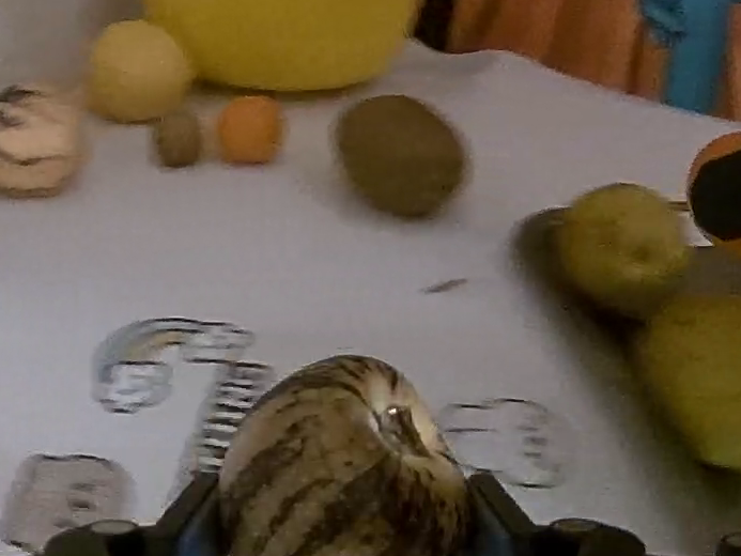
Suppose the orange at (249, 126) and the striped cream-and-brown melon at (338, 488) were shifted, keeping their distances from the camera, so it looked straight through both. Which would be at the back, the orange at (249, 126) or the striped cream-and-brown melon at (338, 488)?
The orange
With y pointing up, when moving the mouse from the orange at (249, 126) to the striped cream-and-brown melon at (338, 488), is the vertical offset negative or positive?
Negative
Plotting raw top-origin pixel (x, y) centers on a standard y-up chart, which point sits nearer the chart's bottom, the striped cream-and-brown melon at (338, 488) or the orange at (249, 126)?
The orange
